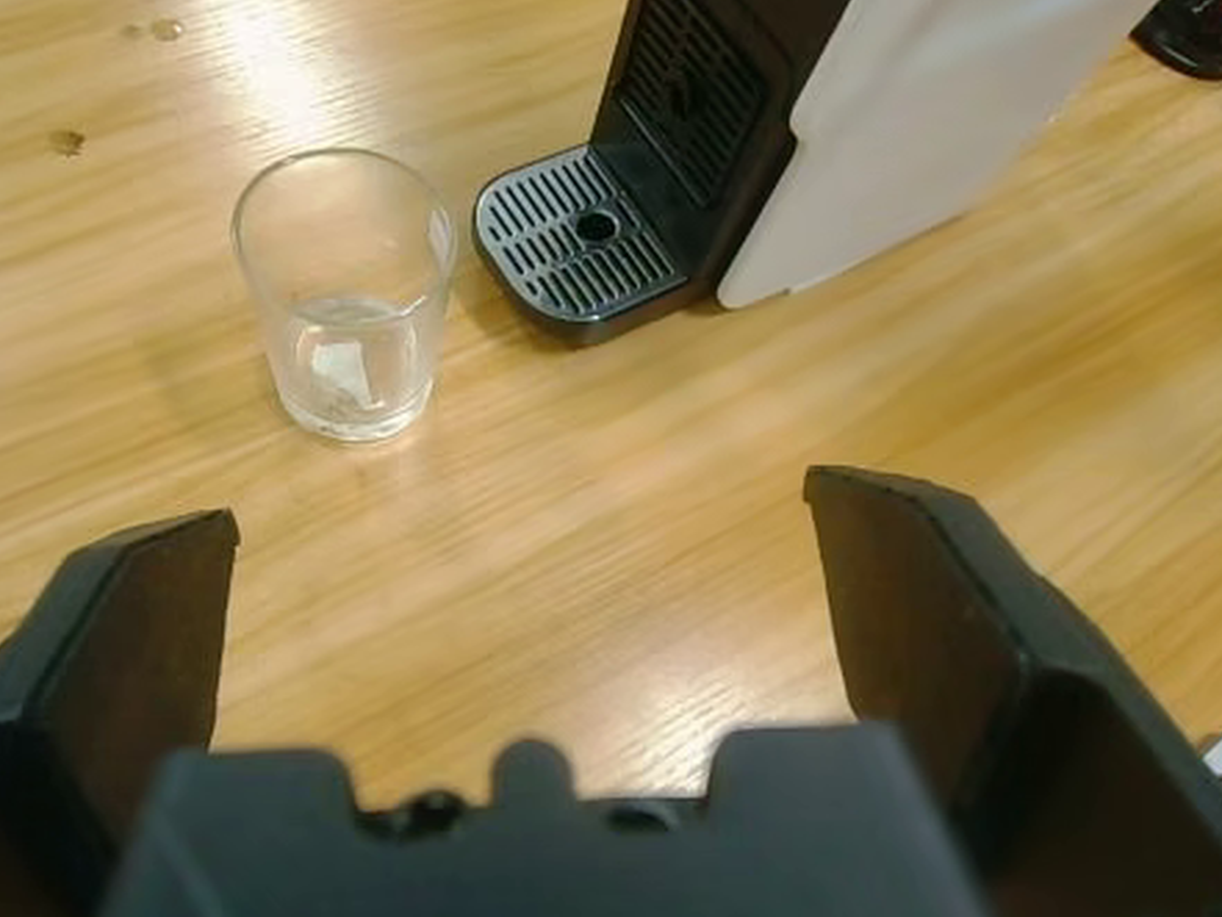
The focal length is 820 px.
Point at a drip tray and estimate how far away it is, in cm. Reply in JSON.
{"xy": [563, 236], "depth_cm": 35.7}
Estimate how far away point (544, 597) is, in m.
0.33
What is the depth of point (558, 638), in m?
0.32
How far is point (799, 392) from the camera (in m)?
0.38
